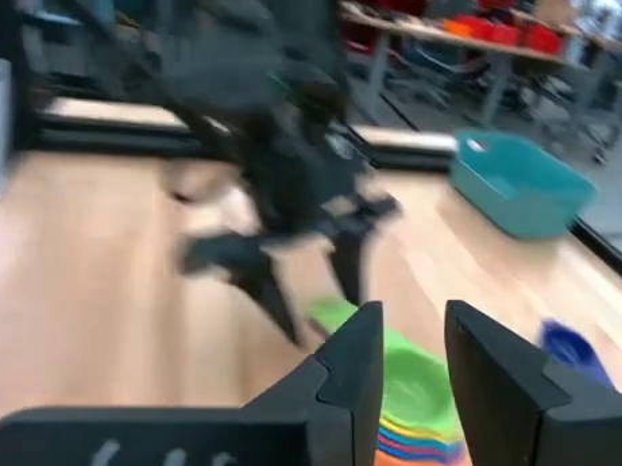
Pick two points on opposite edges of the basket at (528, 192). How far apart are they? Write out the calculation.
Physical size ≈ 20.2 cm
Edges: (457, 146), (571, 222)
Size in pixels = √((571 - 457)² + (222 - 146)²) = 137 px
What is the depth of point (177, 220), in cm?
46.2
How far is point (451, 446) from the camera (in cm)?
24.9
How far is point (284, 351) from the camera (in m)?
0.35
